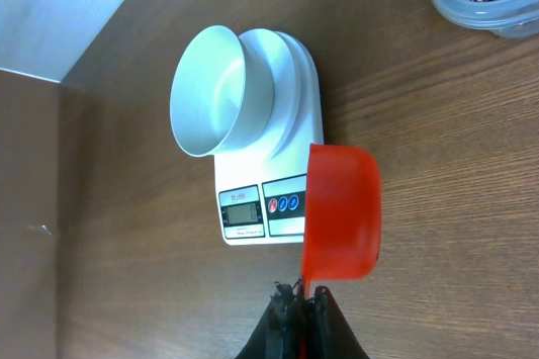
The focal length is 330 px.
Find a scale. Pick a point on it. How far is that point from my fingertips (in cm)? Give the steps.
Where the fingertips would meet: at (307, 302), depth ≈ 9.5 cm
Scale: at (261, 172), depth ≈ 33.9 cm
Ahead = object depth - fingertip depth = 33.9 - 9.5 = 24.4 cm
Right of the fingertips ≈ -4.8 cm
Down from the fingertips ≈ -4.4 cm
Distance = sqrt(ahead^2 + right^2 + down^2) = sqrt(24.4^2 + (-4.8)^2 + (-4.4)^2) = 25.3 cm
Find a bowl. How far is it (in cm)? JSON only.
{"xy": [222, 82], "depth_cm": 35.6}
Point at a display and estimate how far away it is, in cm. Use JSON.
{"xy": [243, 213], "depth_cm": 36.0}
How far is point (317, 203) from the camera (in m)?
0.097
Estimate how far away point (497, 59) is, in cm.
22.7
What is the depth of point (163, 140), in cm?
52.5
